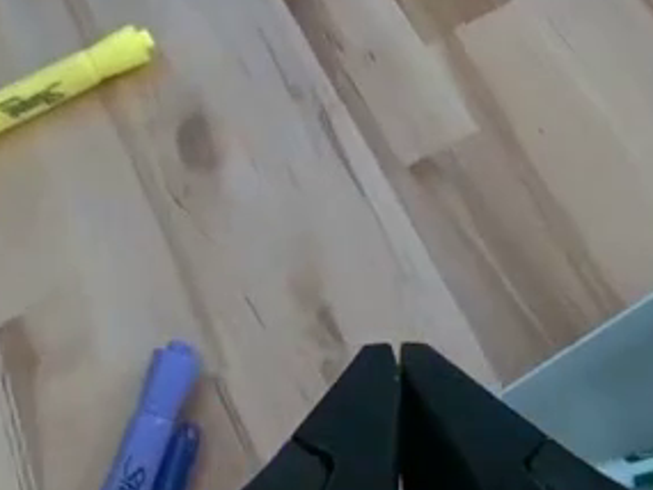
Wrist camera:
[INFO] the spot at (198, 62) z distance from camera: 0.349 m
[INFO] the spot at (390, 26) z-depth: 0.334 m
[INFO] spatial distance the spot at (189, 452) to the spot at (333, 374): 0.060 m
